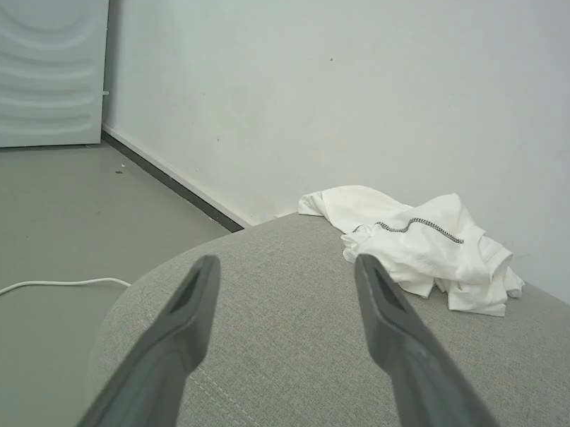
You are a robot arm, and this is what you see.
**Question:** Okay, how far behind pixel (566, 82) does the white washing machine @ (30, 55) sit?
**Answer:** The white washing machine @ (30, 55) sits 562 mm further back.

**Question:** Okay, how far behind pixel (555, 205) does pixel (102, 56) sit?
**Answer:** Pixel (102, 56) sits 683 mm further back.

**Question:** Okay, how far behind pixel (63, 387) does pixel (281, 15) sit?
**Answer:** Pixel (281, 15) sits 286 mm further back.

